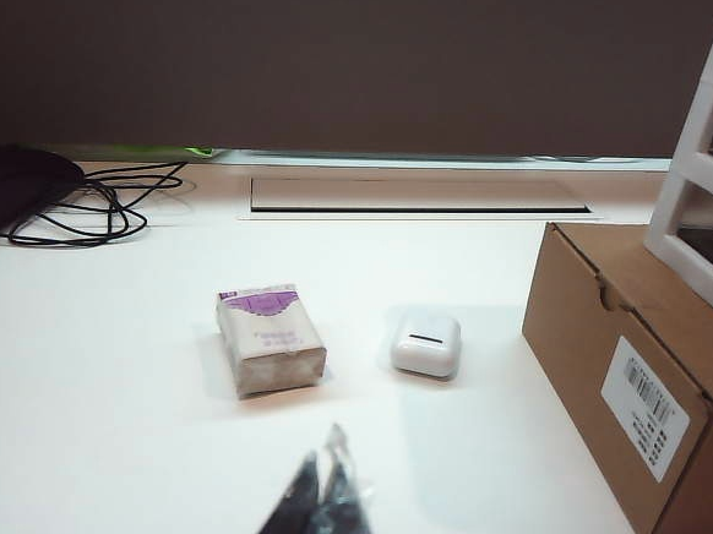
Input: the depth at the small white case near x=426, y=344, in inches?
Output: 13.5
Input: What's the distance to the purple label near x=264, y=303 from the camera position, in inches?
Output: 14.3
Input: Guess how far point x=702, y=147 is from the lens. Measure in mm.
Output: 295
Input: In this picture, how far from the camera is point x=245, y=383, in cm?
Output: 32.6
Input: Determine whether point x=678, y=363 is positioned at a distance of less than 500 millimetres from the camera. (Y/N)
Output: Y
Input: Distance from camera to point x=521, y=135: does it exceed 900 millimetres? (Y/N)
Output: N
